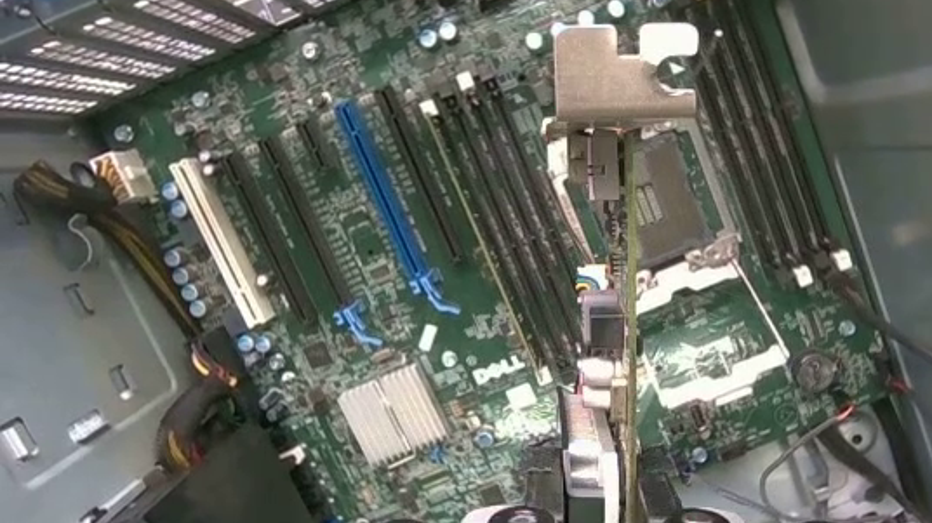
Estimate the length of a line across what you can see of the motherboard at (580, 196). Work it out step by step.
True size ~ 30.5 cm
Edges: (248, 364), (797, 87)
Apparent size = sqrt((797 - 248)**2 + (364 - 87)**2) = 615 px
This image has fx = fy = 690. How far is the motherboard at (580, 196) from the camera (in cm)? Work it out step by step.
Distance from the camera = focal length * true size / apparent size = 690 * 30.5 / 615 = 34.2 cm
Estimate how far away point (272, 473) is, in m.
0.32
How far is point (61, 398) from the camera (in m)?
0.25
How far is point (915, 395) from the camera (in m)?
0.34
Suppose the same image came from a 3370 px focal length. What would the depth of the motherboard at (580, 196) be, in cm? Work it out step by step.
Distance from the camera = focal length * true size / apparent size = 3370 * 30.5 / 615 = 167.1 cm
